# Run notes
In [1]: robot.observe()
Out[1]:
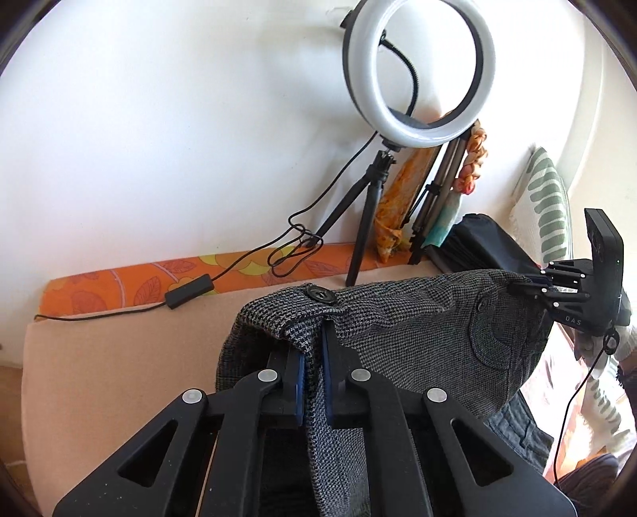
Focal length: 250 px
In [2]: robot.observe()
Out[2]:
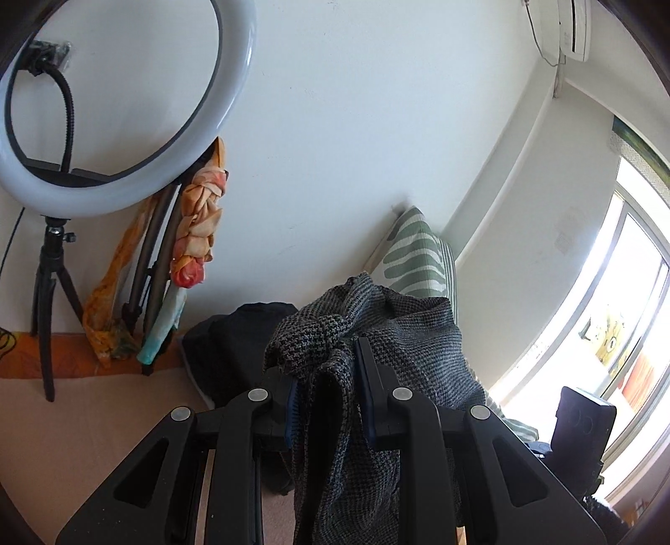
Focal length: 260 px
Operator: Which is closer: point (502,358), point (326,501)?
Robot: Weighing point (502,358) against point (326,501) for camera distance, the nearer is point (326,501).
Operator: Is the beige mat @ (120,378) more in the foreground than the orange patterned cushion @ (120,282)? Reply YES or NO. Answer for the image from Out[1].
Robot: YES
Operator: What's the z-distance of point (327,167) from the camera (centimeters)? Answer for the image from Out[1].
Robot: The scene depth at point (327,167) is 31.4 cm.
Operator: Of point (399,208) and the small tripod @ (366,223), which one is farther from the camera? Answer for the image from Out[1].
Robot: Of the small tripod @ (366,223) and point (399,208), the one sitting further away is point (399,208).
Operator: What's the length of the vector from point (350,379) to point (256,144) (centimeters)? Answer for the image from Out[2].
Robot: The segment joining point (350,379) and point (256,144) has a length of 29.2 cm.
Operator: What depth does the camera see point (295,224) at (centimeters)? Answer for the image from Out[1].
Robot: The distance between the lens and point (295,224) is 36.0 cm.
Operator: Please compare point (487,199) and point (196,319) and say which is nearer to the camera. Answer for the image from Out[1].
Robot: Between point (487,199) and point (196,319), the one more in the foreground is point (196,319).
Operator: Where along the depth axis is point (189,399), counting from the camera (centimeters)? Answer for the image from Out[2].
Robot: Point (189,399) has a depth from the camera of 27.3 cm.
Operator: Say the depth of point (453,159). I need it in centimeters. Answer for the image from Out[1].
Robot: From where the picture was taken, point (453,159) is about 30.7 cm away.
